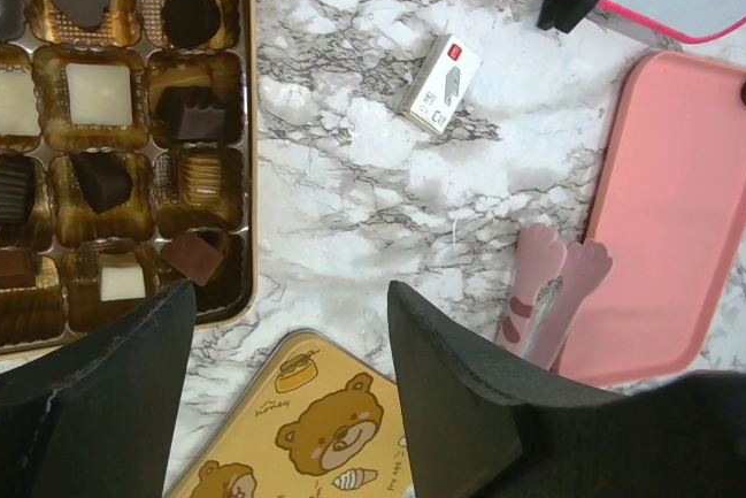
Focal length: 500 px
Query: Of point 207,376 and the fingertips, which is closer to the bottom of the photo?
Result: point 207,376
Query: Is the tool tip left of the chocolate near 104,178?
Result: no
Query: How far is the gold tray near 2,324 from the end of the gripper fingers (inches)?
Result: 6.2 inches
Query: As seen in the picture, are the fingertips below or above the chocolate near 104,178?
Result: below
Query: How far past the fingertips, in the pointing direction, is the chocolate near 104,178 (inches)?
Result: 3.5 inches
